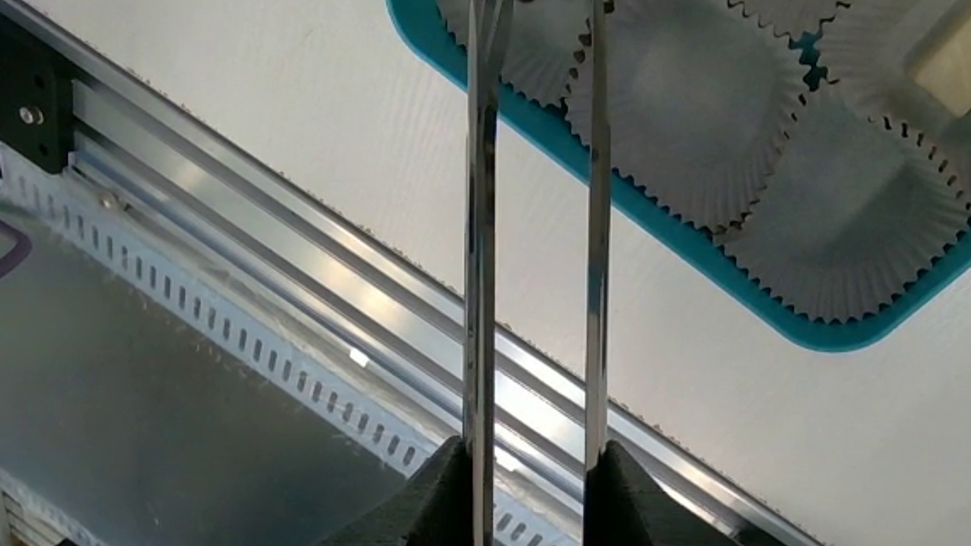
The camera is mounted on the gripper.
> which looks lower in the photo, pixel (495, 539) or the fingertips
pixel (495, 539)
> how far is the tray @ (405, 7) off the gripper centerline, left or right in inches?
left 1.6
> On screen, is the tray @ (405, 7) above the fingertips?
yes
